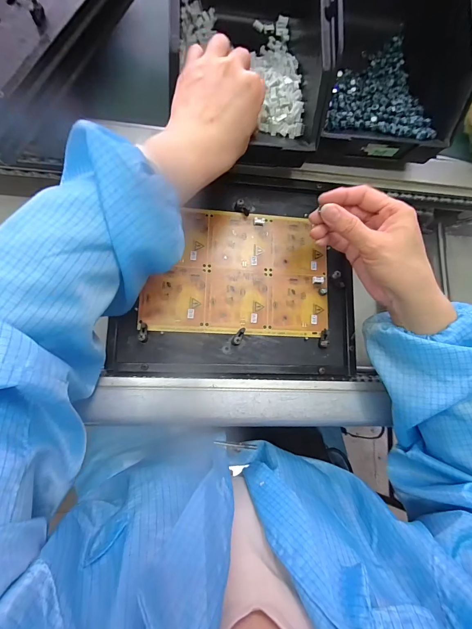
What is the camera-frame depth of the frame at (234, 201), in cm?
34.9
